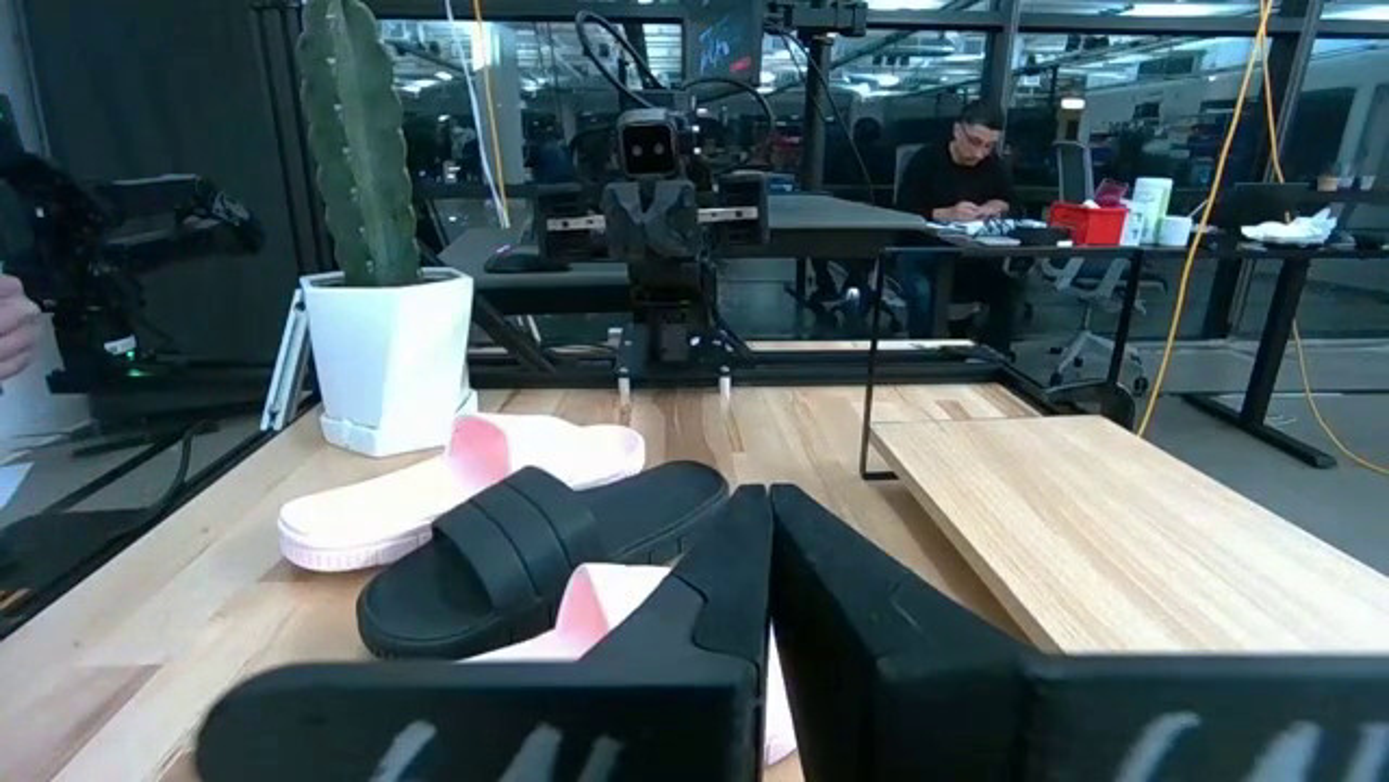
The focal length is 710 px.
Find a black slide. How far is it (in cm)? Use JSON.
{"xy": [461, 600], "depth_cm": 36.6}
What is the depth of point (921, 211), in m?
3.261
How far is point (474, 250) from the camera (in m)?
1.243
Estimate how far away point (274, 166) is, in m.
0.760
